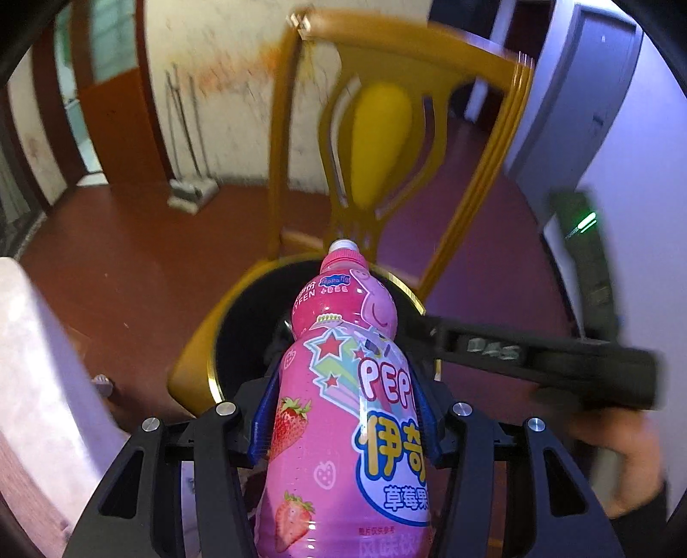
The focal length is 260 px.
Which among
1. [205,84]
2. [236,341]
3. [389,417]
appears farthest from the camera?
[205,84]

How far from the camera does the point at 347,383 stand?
0.255 feet

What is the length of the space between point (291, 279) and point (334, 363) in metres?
0.25

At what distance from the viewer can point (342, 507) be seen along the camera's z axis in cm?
5.0

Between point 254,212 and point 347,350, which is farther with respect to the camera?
point 254,212

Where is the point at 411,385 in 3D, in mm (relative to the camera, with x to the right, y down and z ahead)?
(26, 36, 92)

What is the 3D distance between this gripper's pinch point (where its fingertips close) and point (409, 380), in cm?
4.6

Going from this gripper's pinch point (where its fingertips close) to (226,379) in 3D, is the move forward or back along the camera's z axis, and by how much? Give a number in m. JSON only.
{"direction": "forward", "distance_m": 0.105}

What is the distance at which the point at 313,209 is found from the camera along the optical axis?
4.292 feet

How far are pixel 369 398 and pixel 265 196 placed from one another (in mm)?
1445

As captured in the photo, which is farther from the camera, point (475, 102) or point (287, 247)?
point (475, 102)

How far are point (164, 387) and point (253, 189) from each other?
112.2 centimetres

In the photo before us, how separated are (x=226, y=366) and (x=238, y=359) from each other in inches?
1.33

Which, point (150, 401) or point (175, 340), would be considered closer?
point (150, 401)

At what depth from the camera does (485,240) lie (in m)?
1.35

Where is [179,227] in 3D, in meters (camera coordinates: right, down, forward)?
(-0.861, -0.330, 1.176)

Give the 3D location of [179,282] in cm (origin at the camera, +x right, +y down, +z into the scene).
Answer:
(-71.9, -3.3, 101.0)

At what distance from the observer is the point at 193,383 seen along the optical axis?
0.43 meters

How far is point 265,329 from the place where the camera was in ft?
1.11

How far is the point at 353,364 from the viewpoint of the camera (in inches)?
3.25

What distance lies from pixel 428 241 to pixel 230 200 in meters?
1.08

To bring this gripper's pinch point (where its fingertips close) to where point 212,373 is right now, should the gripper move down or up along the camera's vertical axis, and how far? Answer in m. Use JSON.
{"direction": "down", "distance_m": 0.045}

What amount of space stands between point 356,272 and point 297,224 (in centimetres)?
117.1

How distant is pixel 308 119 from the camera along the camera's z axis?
1040 mm

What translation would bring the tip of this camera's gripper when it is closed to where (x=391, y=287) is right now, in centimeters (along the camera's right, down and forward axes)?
(5.8, -3.8, 17.7)

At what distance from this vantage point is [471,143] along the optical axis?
2.18m

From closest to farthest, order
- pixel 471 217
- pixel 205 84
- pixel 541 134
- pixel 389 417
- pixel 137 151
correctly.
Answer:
pixel 389 417
pixel 471 217
pixel 205 84
pixel 137 151
pixel 541 134
